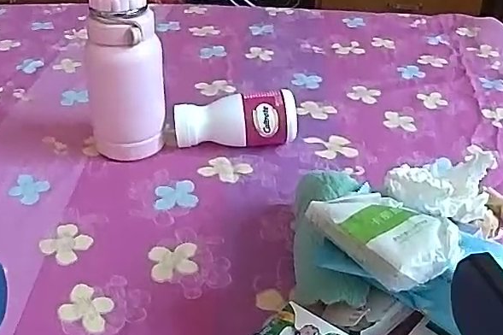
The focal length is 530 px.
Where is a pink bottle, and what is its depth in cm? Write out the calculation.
Position in the image: (124, 57)
Endpoints: (87, 65), (162, 60)
Size in pixels = √((162 - 87)² + (65 - 60)²) = 75 px
True size ≈ 6.4 cm
Depth = focal length × true size / size in pixels = 530 × 6.4 / 75 = 45.2 cm
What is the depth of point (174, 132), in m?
0.497
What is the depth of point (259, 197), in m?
0.426
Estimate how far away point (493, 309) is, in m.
0.087
